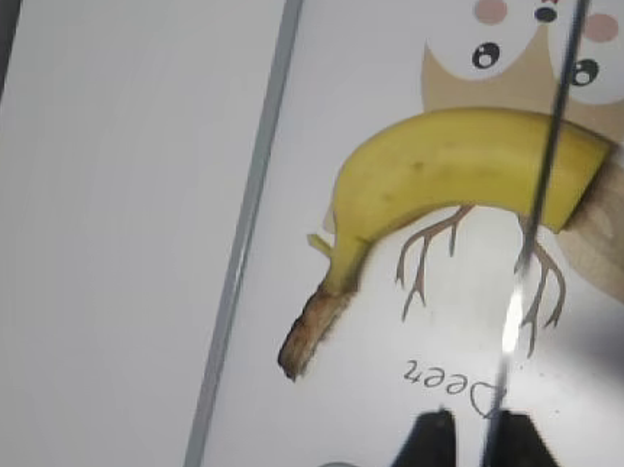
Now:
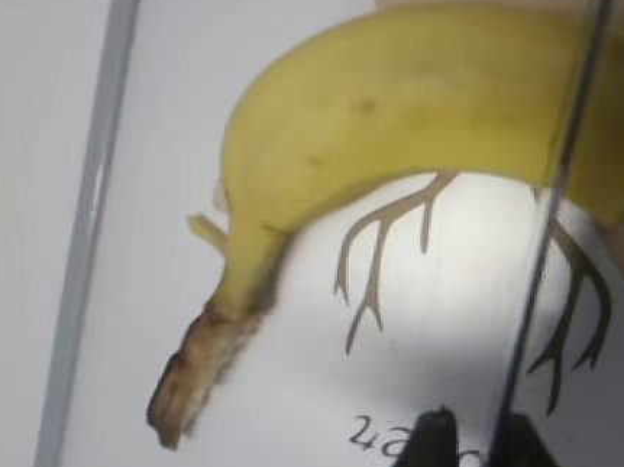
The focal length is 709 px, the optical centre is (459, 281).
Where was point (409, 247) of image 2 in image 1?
[442, 253]
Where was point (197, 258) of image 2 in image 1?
[311, 260]
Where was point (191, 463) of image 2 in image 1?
[303, 391]
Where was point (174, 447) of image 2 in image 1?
[294, 379]
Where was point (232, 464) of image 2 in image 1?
[328, 394]
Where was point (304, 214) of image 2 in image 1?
[379, 231]
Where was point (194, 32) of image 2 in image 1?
[316, 122]
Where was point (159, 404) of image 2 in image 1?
[286, 350]
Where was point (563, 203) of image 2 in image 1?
[537, 227]
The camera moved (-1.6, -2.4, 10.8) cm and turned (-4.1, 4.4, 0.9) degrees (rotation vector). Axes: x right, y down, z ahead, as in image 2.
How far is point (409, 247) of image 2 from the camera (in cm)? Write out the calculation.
Same point in image 1: (442, 253)
Lens distortion: small
Without the rotation = (442, 253) rotated by (4.1, -4.4, -0.9) degrees = (386, 202)
Disparity in y = 202 − 247 = -45 px
Pixels from centre = 202 − 281 = -79 px
Depth = (focal length × move down − pixels from centre × move ahead) / disparity = (709 × (-2.4) − (-79) × 10.8) / (-45) = (-1701.6 − (-853.2)) / (-45) = -848.4 / (-45) = 18.9 cm
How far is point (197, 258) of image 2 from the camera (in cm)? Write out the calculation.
Same point in image 1: (311, 260)
Lens distortion: small
Without the rotation = (311, 260) rotated by (4.1, -4.4, -0.9) degrees = (252, 211)
Disparity in x = 252 − 197 = 55 px
Pixels from centre = 252 − 459 = -207 px
Depth = (focal length × move right − pixels from centre × move ahead) / disparity = (709 × (-1.6) − (-207) × 10.8) / 55 = (-1134.4 − (-2235.6)) / 55 = 1101.2 / 55 = 20.0 cm
